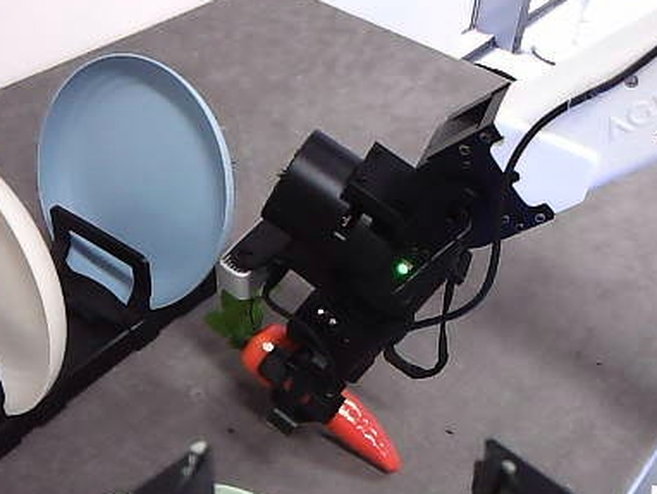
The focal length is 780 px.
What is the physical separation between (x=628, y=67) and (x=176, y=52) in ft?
2.456

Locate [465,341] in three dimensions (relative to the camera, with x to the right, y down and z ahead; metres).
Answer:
(0.118, 0.082, 0.666)

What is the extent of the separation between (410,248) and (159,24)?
2.459 feet

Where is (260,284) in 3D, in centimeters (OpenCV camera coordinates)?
(-4.6, 2.6, 52.6)

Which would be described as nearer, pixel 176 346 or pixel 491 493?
pixel 491 493

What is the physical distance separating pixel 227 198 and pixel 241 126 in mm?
325

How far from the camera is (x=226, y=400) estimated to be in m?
0.604

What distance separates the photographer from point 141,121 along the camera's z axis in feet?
2.124

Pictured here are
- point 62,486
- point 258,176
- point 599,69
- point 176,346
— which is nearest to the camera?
point 599,69

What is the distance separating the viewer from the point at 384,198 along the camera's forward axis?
43.5 cm

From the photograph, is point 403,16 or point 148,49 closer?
point 148,49

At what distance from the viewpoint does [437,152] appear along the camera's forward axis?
428 millimetres

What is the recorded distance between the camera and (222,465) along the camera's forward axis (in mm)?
558

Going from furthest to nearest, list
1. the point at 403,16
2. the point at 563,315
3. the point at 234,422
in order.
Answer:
1. the point at 403,16
2. the point at 563,315
3. the point at 234,422

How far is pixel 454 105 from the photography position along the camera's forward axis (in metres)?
0.968

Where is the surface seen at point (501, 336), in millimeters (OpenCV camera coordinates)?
(151, 78, 674)

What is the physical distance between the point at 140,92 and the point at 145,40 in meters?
0.432

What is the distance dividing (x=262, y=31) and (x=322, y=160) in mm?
693

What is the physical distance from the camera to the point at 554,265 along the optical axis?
2.457 ft

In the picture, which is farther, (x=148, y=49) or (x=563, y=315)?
(x=148, y=49)

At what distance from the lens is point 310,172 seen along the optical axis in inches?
17.24

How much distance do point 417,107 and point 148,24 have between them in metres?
0.385

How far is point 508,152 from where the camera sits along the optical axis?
16.12 inches
